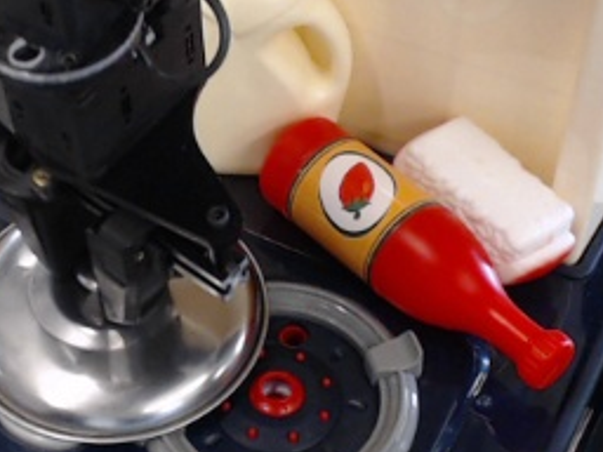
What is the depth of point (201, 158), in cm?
36.0
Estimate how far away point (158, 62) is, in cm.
35.2
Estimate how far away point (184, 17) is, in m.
0.350
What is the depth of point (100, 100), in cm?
33.8
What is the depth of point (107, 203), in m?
0.375
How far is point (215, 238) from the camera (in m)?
0.346
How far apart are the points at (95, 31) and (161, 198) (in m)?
0.052
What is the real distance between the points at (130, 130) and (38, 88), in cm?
4.2
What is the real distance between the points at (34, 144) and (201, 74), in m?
0.047
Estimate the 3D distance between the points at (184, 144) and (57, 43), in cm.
5.6
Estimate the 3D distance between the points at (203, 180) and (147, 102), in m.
0.024
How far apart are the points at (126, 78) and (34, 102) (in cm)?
2.3
